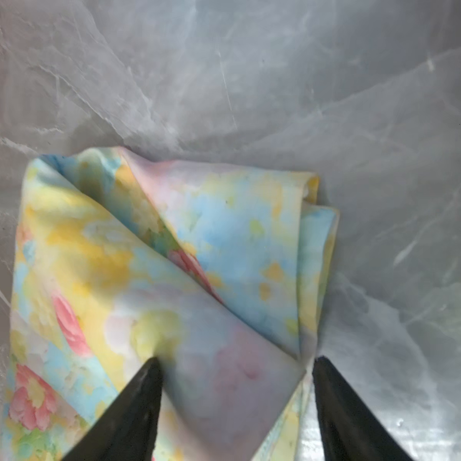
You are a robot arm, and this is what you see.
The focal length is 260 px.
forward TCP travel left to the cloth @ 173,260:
5.0 centimeters
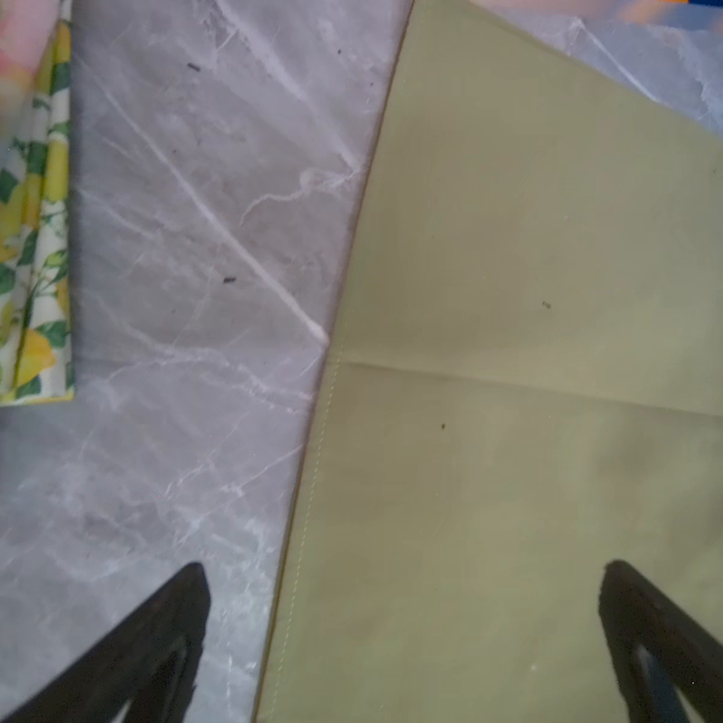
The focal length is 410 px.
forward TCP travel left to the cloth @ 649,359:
13.7 centimeters
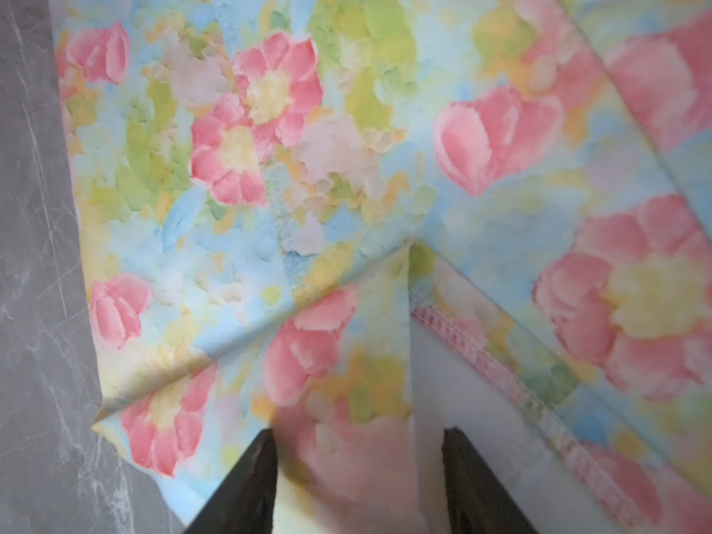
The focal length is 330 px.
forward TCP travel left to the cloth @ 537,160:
3.2 centimeters
